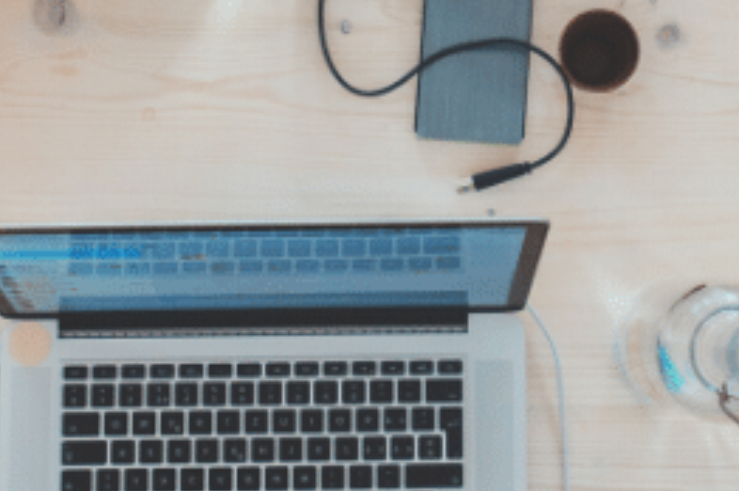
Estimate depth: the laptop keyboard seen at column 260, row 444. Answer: 104.7 centimeters
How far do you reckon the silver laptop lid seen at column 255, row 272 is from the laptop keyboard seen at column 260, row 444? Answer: 12.6 centimeters
